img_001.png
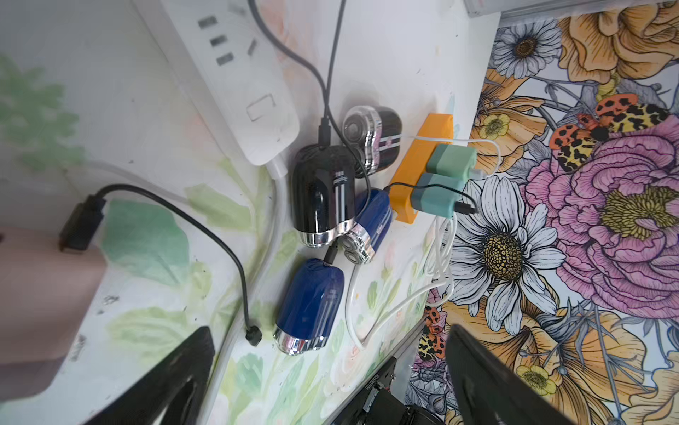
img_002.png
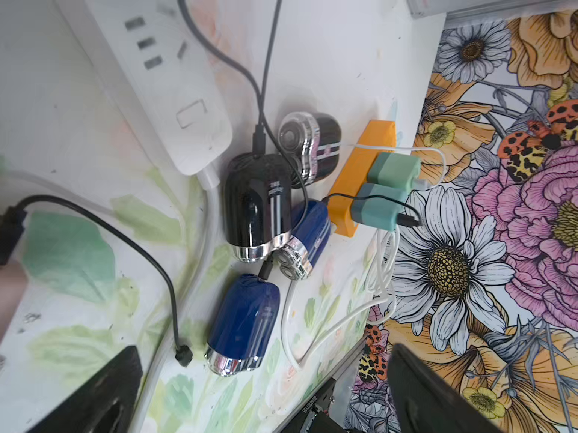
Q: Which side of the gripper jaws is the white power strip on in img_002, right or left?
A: left
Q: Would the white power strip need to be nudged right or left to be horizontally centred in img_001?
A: right
